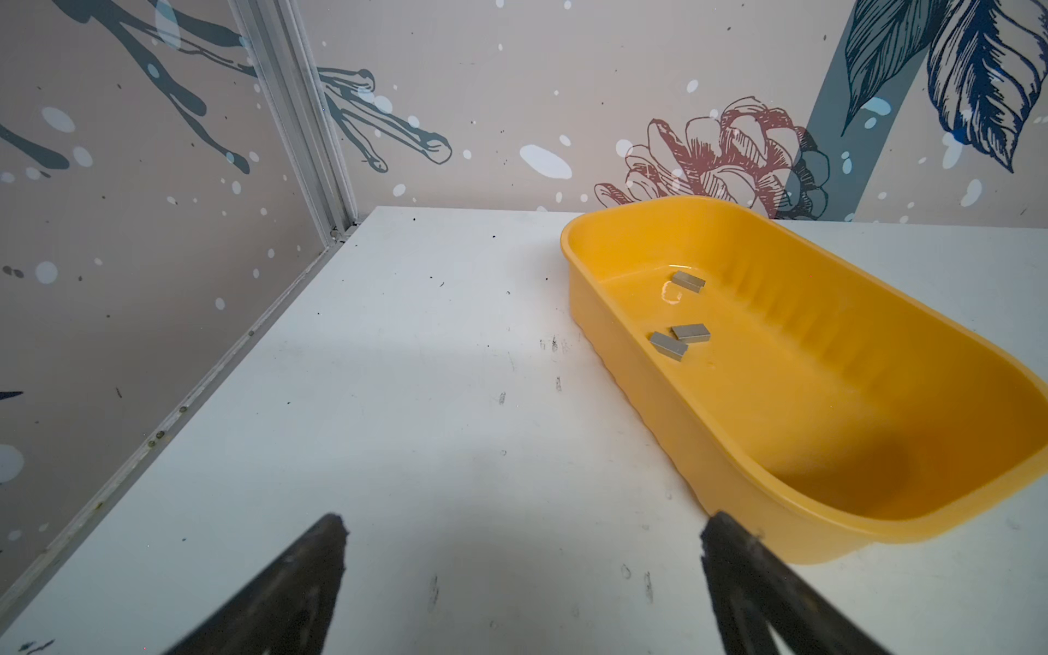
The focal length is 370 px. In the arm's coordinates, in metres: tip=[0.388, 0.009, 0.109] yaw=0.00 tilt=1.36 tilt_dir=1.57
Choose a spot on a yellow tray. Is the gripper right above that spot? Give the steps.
Yellow tray: pixel (846, 421)
Spot straight below the gripper: (523, 643)
Offset right in the picture ≈ 0.200 m
Offset up in the picture ≈ 0.095 m
Picture right, in the arm's axes = (cos(yaw), sin(yaw)) = (cos(0.00), sin(0.00)) = (1.000, 0.000)
Picture up, in the arm's axes = (-sin(yaw), cos(yaw)) = (0.000, 1.000)
Move = offset right × picture right + offset up × picture up = 0.200 × (1.000, 0.000) + 0.095 × (0.000, 1.000) = (0.200, 0.095) m
Target = tip + move = (0.388, 0.009) + (0.200, 0.095) = (0.588, 0.104) m
Distance to move = √(0.200² + 0.095²) = 0.221 m
Lined up (within 0.02 m)? 0.221 ≥ 0.02, so no
